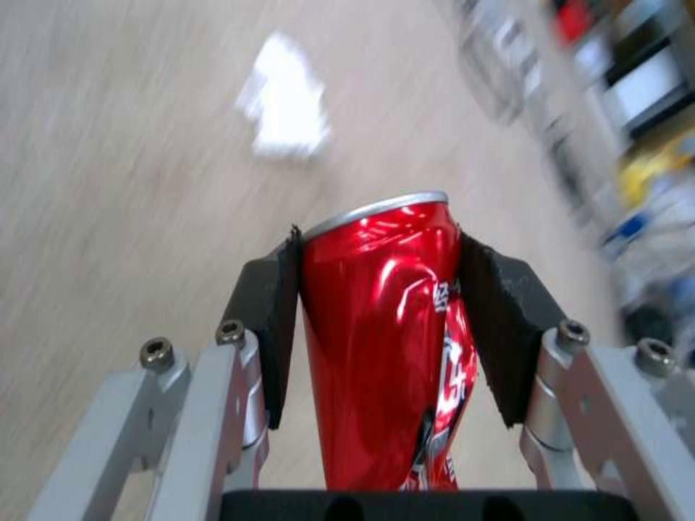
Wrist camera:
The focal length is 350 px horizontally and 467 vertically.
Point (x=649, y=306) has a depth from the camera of 114.5 centimetres.
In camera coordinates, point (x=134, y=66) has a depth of 28.4 centimetres.
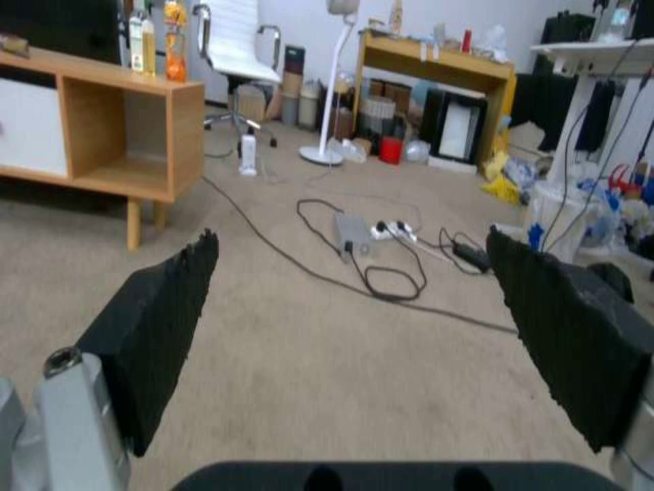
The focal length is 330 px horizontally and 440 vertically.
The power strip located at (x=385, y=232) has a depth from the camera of 144.4 centimetres.
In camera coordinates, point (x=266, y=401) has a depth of 67.7 centimetres.
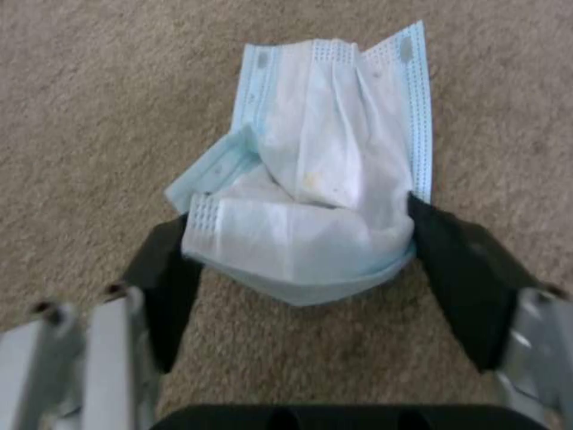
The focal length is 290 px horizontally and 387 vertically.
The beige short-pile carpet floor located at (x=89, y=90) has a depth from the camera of 17.8 centimetres.
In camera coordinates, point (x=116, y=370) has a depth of 6.7 centimetres.
